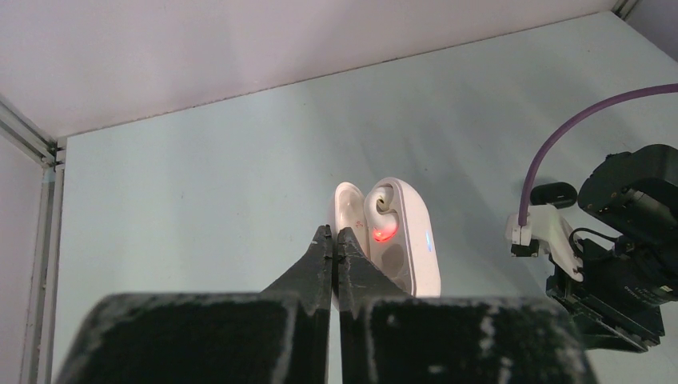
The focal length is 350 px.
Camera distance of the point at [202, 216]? About 48.6 centimeters
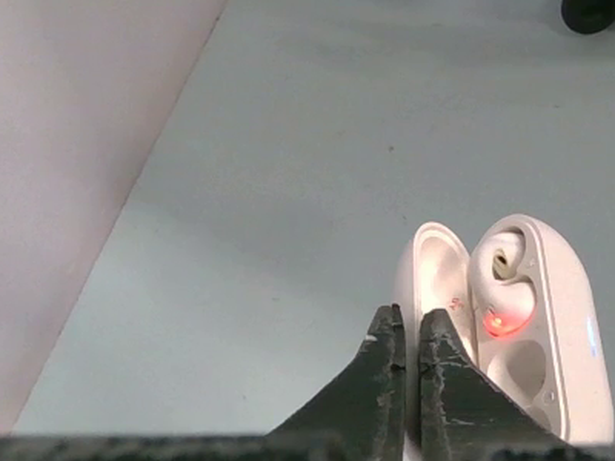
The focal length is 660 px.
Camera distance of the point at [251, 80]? About 60.6 centimeters
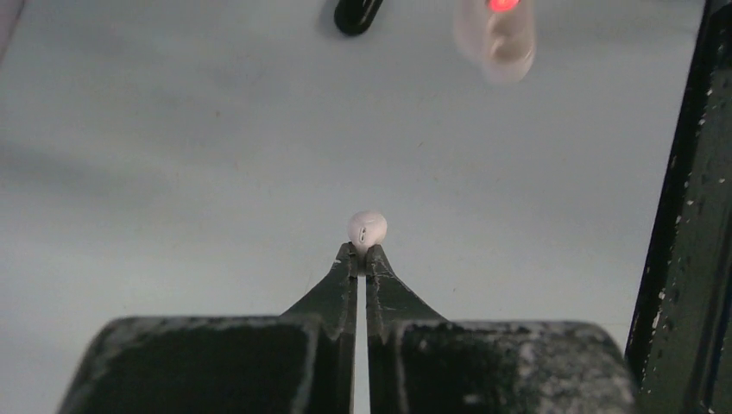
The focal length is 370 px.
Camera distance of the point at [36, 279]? About 37.3 centimeters
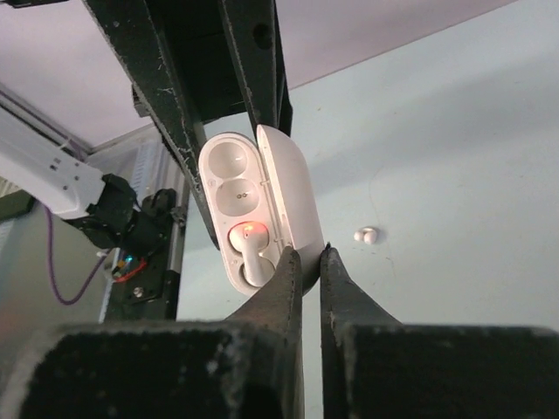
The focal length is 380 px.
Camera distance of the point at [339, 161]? About 54.9 centimeters
